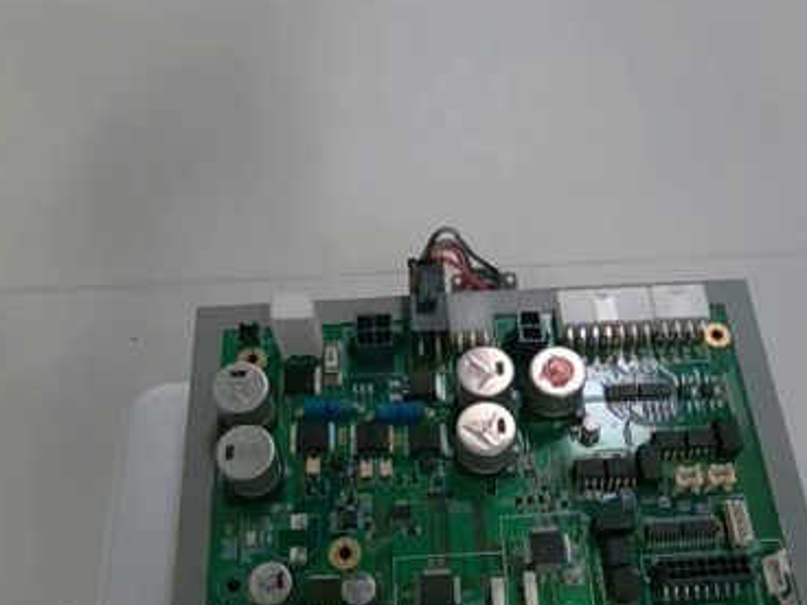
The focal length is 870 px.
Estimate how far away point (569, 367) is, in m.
0.26
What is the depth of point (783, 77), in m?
0.56
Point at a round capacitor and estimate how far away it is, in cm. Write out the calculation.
Pixel: (483, 439)
Edges: (486, 402), (486, 474)
Size in pixels = 474 - 402 = 72 px
Real size ~ 2.2 cm
Depth = focal length * real size / size in pixels = 870 * 2.2 / 72 = 26.6 cm
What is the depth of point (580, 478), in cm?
26.2
